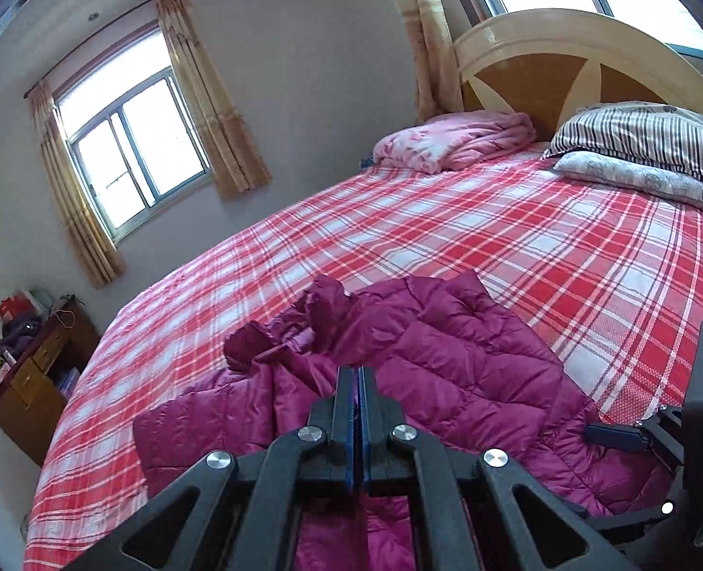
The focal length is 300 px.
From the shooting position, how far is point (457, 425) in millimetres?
196

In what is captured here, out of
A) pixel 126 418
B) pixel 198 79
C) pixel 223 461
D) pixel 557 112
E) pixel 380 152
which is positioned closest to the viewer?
pixel 223 461

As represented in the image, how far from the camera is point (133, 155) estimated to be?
149.6 centimetres

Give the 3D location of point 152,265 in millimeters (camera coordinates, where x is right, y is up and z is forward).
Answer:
(-1392, 153, 1743)

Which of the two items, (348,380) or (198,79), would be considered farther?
(198,79)

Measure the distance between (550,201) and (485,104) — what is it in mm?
803

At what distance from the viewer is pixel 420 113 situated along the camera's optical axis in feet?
4.08

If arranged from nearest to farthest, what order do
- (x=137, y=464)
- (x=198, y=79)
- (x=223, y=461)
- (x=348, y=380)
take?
(x=223, y=461) < (x=348, y=380) < (x=137, y=464) < (x=198, y=79)

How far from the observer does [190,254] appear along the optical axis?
1823 mm

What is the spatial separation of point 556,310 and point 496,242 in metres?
0.19

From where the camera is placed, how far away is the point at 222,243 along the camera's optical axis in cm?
117.9

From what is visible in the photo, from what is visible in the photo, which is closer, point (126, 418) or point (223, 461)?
point (223, 461)

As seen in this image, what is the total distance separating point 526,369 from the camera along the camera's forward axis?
209mm

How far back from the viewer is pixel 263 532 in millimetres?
41

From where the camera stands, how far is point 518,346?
0.23m

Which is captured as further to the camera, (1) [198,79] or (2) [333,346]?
(1) [198,79]

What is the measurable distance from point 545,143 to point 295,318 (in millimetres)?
1036

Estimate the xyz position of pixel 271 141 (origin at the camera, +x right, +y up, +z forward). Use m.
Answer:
(-0.515, 0.939, 1.727)

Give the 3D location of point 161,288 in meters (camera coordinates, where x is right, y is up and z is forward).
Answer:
(-0.759, -0.003, 1.019)

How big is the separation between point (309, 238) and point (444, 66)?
1035mm

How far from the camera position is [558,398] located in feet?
0.60

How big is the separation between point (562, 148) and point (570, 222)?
31.5 cm

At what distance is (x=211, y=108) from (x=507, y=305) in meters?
1.89
